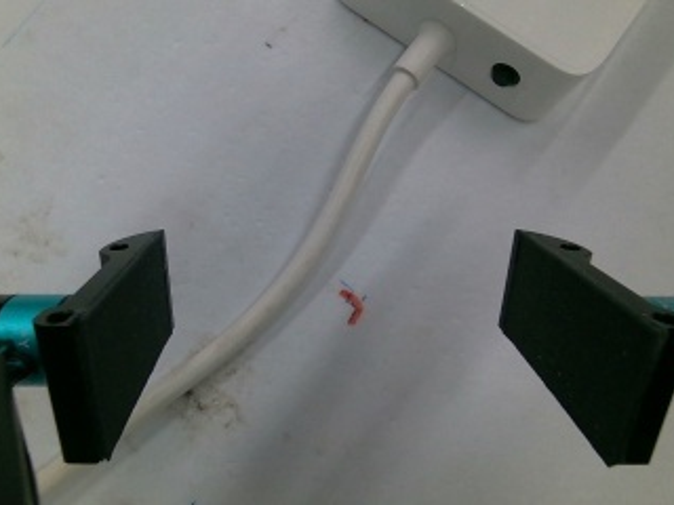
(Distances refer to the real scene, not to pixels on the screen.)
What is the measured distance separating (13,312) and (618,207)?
0.170 metres

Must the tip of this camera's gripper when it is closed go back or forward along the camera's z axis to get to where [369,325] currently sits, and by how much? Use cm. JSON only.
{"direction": "forward", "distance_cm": 3.1}

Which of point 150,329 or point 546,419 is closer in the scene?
point 150,329

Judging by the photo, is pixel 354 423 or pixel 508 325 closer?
pixel 508 325

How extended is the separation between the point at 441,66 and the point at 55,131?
0.132 meters

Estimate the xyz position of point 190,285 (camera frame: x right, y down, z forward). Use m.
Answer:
(-0.047, 0.010, 0.143)

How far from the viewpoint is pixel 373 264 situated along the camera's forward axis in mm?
148

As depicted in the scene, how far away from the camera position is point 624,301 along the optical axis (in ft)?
0.252

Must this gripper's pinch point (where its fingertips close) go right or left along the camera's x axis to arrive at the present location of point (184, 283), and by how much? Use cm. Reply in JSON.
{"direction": "left", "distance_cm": 4.9}

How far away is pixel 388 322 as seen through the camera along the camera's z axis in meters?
0.145

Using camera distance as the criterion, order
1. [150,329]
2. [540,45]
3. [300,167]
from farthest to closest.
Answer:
[300,167] > [540,45] > [150,329]

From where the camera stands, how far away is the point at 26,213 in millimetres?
143

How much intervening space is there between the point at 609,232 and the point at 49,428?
18.5 centimetres

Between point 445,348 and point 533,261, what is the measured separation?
0.178 feet

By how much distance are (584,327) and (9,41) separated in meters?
0.194

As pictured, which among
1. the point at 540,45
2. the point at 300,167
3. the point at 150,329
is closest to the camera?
the point at 150,329

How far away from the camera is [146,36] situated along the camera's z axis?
155mm

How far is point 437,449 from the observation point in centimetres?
14.1

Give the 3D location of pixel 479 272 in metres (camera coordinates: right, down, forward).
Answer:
(0.045, 0.006, 0.150)

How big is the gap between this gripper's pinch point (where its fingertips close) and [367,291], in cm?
3.4

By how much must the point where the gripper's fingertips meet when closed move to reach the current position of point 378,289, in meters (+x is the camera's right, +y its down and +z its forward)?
(0.013, 0.004, 0.033)

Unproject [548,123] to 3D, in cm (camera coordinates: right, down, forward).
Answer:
(7.0, -4.3, 15.8)

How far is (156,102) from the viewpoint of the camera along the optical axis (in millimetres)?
151

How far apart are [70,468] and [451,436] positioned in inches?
4.57

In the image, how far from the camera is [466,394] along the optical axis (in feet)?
0.471

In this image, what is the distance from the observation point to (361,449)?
139 mm

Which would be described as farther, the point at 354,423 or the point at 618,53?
the point at 618,53
